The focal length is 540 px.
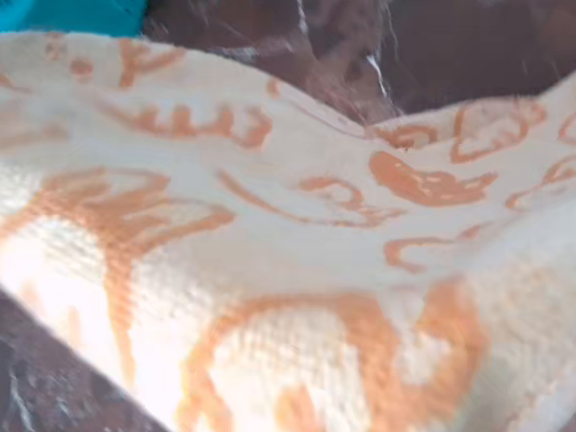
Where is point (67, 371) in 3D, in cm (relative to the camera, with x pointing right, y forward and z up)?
(-16.7, 47.7, -11.6)

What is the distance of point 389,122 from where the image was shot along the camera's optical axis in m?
0.348

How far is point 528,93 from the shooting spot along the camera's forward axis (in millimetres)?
301

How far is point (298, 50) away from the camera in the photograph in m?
0.395

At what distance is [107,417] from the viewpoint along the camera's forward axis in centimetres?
44.8

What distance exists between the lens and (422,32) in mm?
344

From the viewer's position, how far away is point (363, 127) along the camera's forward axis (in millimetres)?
359

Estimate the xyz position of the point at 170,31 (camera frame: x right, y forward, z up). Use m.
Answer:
(-0.086, 0.462, 0.134)

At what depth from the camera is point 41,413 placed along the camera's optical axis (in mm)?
487

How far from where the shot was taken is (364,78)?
0.363 metres

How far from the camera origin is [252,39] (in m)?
0.418

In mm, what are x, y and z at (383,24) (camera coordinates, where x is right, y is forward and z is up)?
(64, 360, 119)
